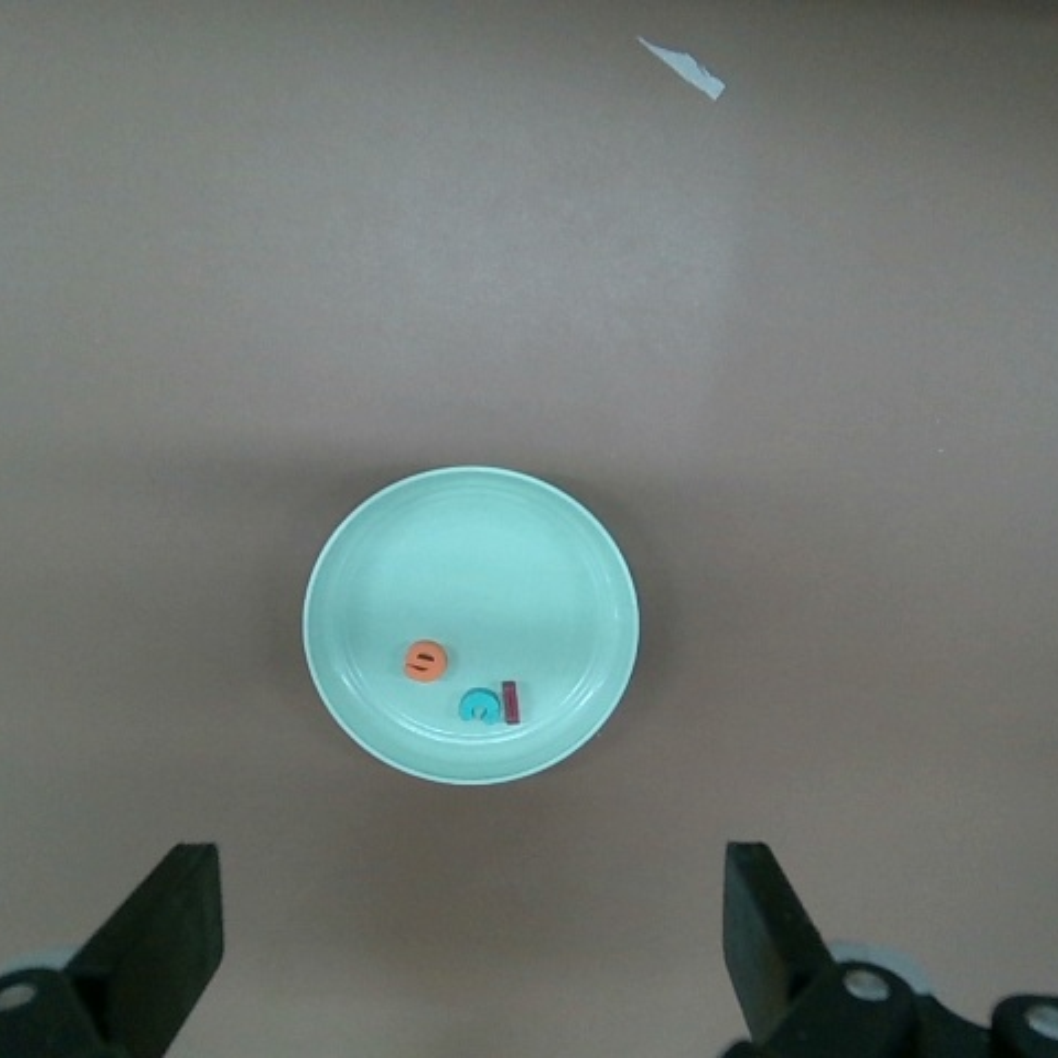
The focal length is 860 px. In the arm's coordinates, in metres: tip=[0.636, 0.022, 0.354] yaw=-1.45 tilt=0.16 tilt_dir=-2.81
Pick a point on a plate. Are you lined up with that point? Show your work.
Plate: pixel (474, 560)
Where the gripper would land: (490, 501)
Gap right in the image ≈ -0.011 m
Gap up in the image ≈ -0.037 m
Image right, in the arm's axes = (cos(yaw), sin(yaw)) = (cos(-1.45), sin(-1.45)) = (0.121, -0.993)
Image up, in the arm's axes = (-sin(yaw), cos(yaw)) = (0.993, 0.121)
Move = gap right · image right + gap up · image up = -0.011 · (0.121, -0.993) + (-0.037) · (0.993, 0.121) = (-0.038, 0.006) m
Target = tip + move = (0.636, 0.022) + (-0.038, 0.006) = (0.598, 0.028) m
Length of the move = √((-0.038)² + 0.006²) = 0.038 m
Lined up (within 0.02 m)? 0.038 ≥ 0.02, so no
